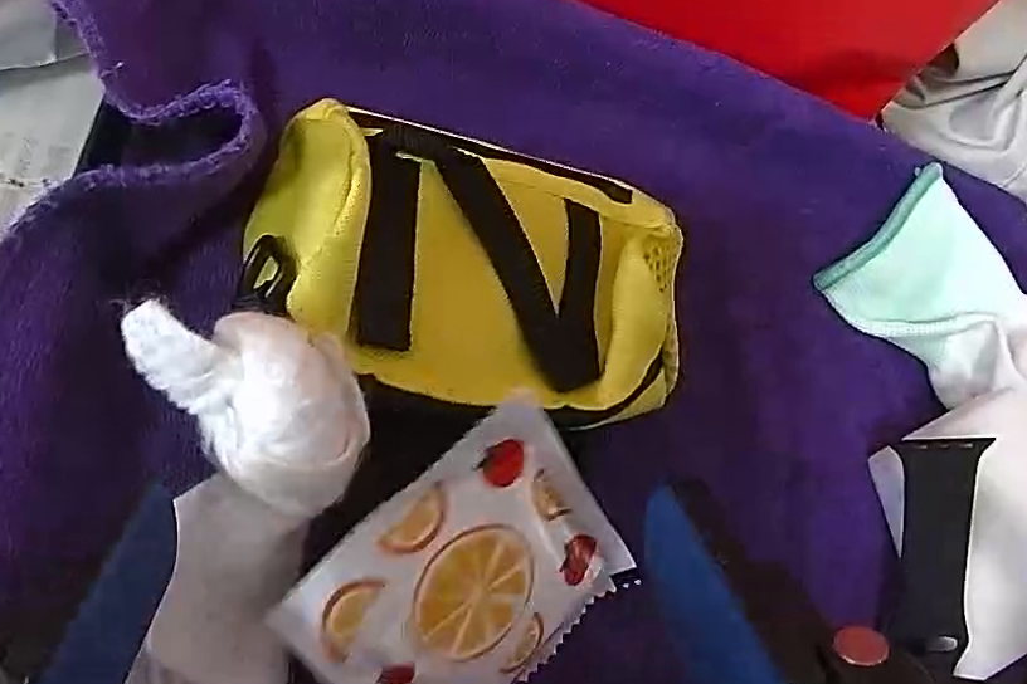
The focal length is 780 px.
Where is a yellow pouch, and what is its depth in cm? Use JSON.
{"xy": [471, 283], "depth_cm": 16.6}
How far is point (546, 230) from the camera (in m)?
0.179
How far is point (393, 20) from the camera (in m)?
0.193
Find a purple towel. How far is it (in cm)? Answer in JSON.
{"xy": [118, 371], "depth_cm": 13.7}
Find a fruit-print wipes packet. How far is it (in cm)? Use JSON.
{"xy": [462, 596], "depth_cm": 13.8}
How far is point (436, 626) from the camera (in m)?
0.135
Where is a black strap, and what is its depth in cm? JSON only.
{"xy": [931, 532], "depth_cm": 17.6}
